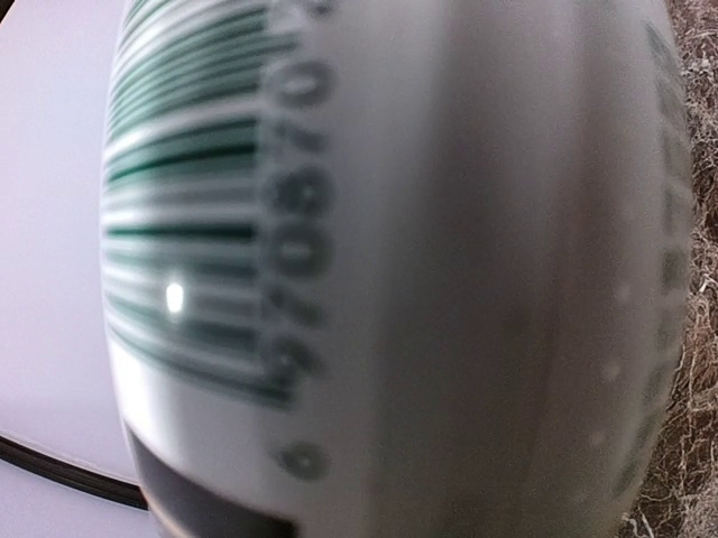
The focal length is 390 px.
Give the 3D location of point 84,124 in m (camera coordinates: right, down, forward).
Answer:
(-0.425, -0.233, 0.486)

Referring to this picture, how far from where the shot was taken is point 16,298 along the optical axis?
452 mm

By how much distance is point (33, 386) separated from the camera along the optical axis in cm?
45.8

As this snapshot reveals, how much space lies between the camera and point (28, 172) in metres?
0.46

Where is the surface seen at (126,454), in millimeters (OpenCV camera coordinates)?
(-367, 302, 508)

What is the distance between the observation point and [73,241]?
487 millimetres

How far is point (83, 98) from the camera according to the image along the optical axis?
48.1 cm

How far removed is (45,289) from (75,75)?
356mm

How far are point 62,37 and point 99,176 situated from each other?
0.946 feet

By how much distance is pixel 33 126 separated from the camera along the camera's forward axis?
0.45 metres

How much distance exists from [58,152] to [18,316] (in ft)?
0.89

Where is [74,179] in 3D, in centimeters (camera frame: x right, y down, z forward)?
(-43.1, -14.2, 48.5)

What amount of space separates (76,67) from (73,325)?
0.43 metres

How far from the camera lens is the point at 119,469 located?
503mm

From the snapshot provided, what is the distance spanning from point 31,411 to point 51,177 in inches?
15.16

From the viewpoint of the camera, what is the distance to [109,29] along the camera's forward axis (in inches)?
18.98

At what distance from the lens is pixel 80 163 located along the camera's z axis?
19.17 inches

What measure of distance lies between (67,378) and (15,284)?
17.5 cm
